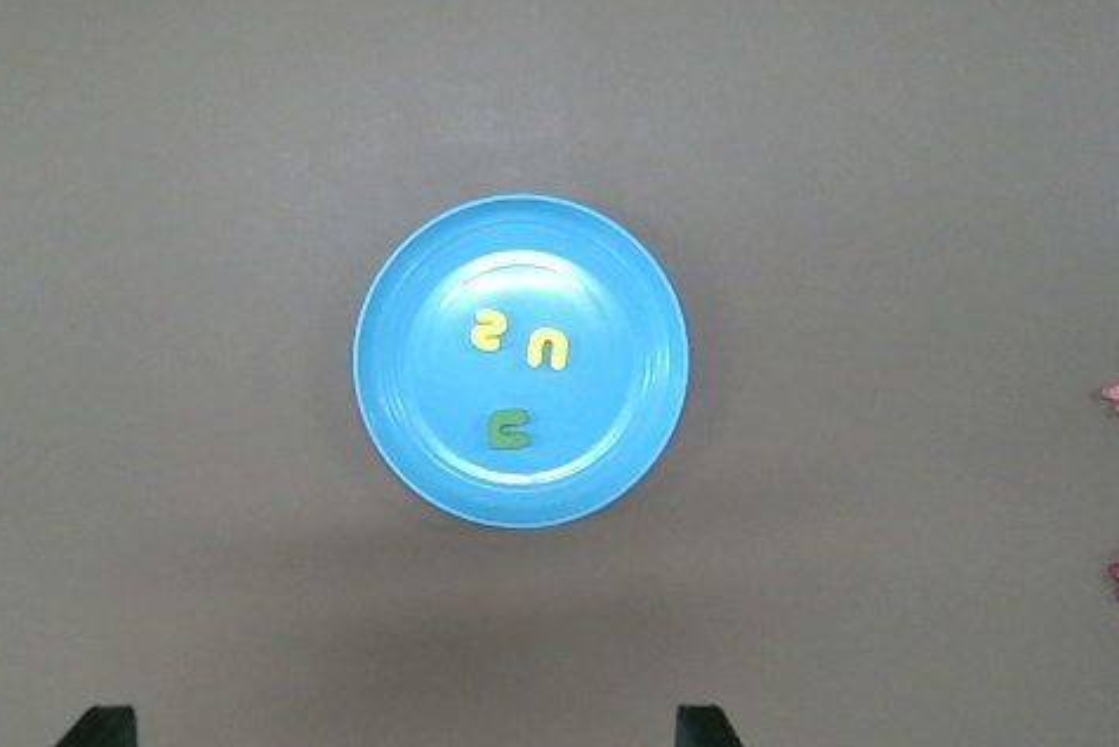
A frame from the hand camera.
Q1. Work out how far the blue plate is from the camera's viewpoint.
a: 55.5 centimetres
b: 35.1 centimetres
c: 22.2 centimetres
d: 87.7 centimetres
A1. a

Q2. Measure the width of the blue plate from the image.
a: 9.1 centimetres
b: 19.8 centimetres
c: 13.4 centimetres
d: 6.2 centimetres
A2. b

